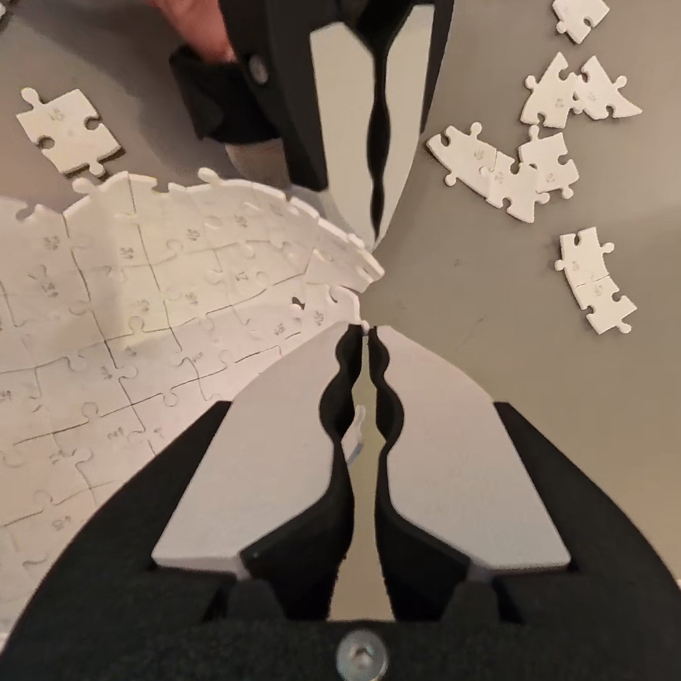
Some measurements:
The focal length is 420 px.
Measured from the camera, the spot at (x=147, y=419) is 0.169 meters away.
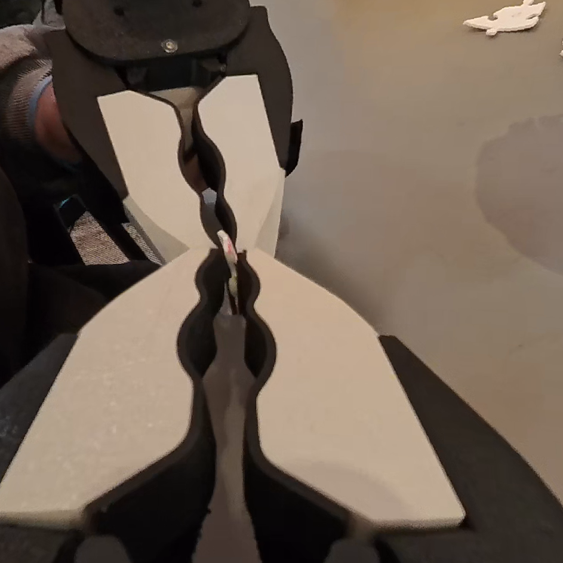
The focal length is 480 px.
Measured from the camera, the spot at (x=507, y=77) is 0.287 meters away.
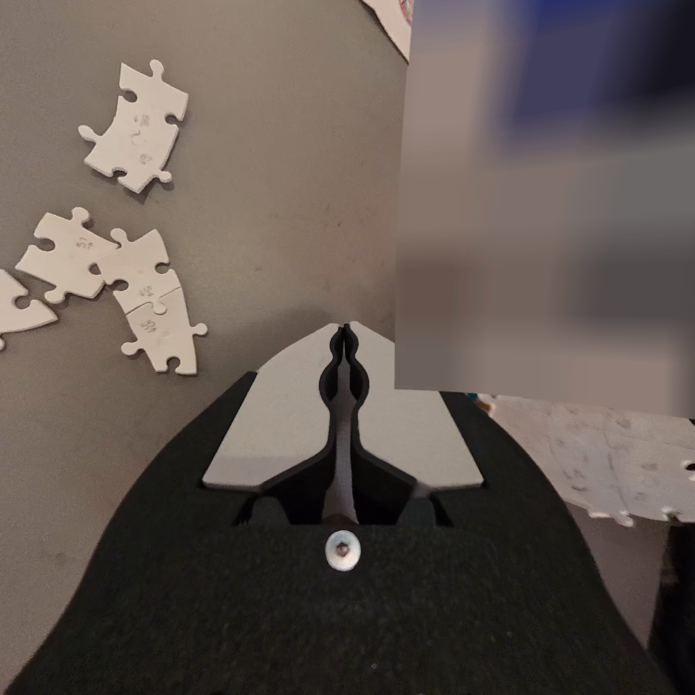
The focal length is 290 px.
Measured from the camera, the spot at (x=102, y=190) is 0.132 meters away.
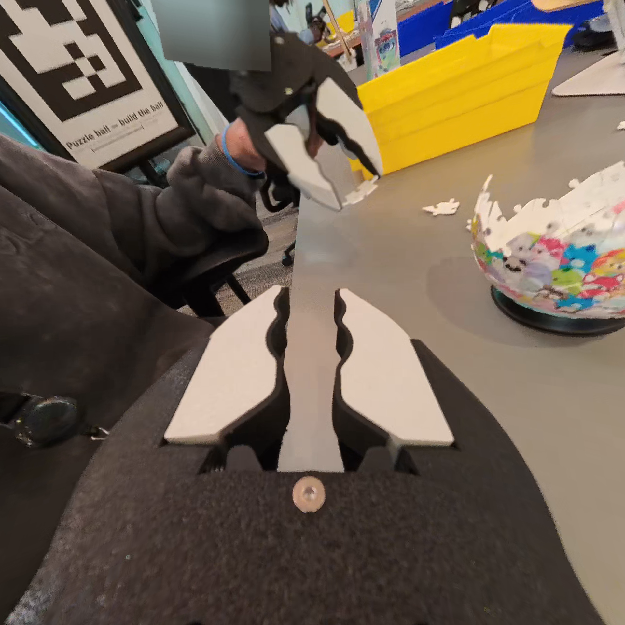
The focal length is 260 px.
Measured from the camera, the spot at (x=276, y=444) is 0.216 meters away.
